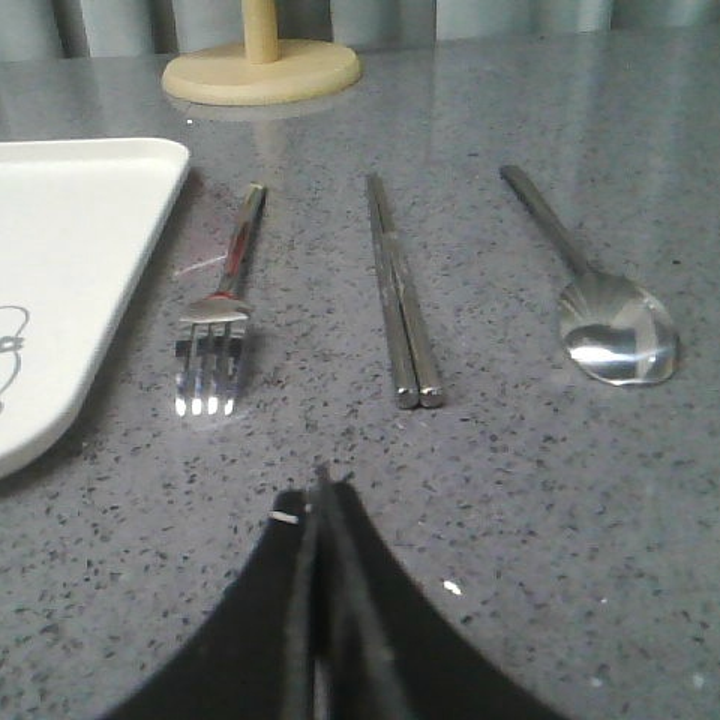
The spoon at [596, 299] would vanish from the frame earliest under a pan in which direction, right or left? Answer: Left
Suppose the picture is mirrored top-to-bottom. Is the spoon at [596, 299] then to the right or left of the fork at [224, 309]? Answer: Right
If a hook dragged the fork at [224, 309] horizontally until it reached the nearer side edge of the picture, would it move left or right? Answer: Left
